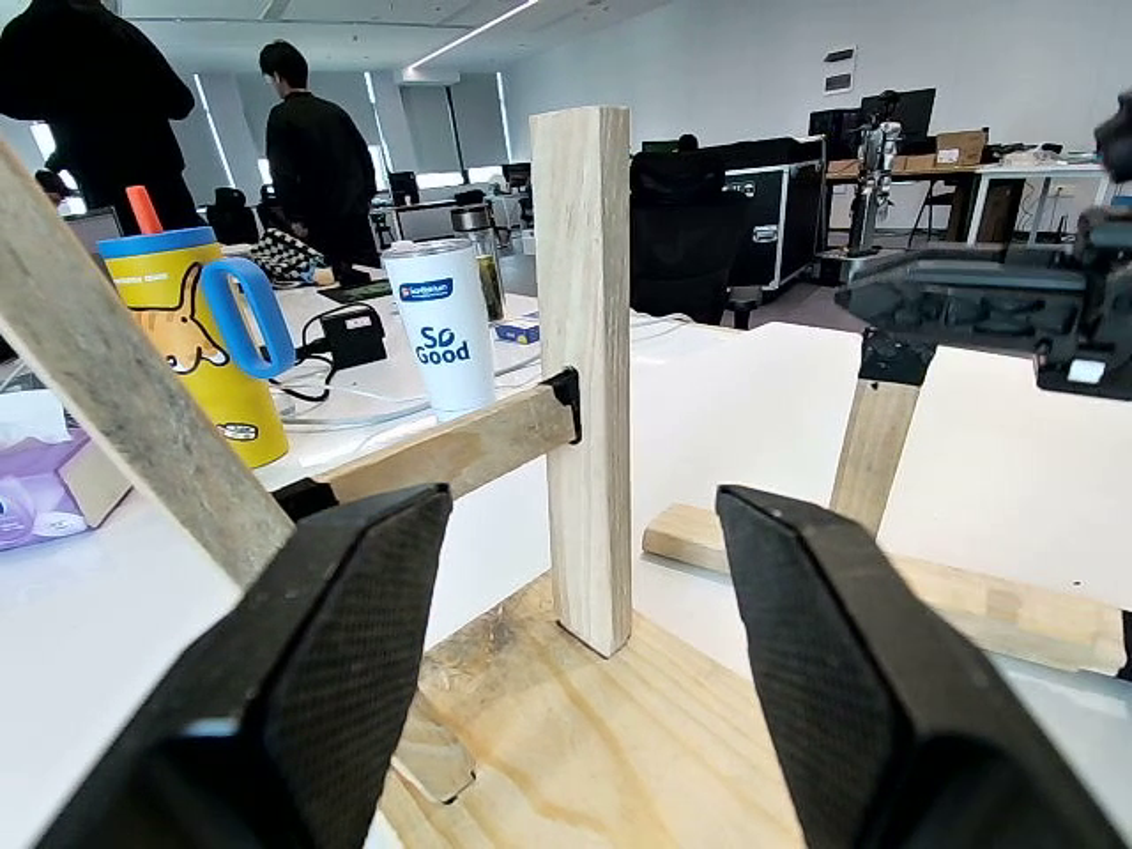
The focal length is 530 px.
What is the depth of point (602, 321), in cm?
19.7
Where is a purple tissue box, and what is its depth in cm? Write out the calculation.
Location: (61, 487)
Endpoints: (49, 445), (69, 534)
Size in pixels = √((69 - 49)² + (534 - 445)²) = 91 px
Actual size ≈ 7.3 cm
Depth = focal length × actual size / size in pixels = 530 × 7.3 / 91 = 42.5 cm
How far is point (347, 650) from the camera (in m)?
0.06
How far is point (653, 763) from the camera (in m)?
0.19
